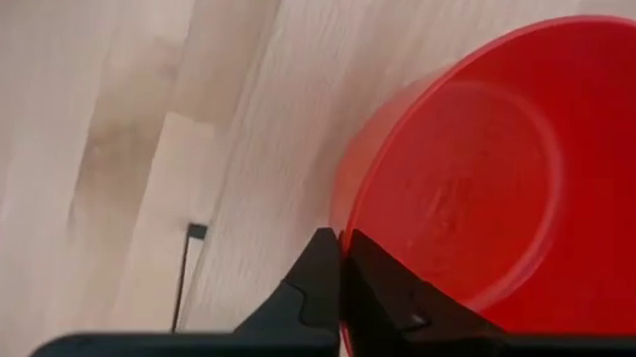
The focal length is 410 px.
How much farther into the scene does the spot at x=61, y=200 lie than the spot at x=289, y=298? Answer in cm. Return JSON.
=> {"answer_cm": 21.8}
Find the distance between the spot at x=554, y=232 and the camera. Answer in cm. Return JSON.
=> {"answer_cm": 16.4}
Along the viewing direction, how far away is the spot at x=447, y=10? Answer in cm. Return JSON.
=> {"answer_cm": 16.0}
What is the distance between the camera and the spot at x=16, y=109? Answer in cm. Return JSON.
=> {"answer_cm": 26.4}
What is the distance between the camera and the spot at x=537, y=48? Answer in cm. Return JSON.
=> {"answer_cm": 12.5}
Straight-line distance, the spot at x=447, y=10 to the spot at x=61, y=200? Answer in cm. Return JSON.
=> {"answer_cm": 28.0}
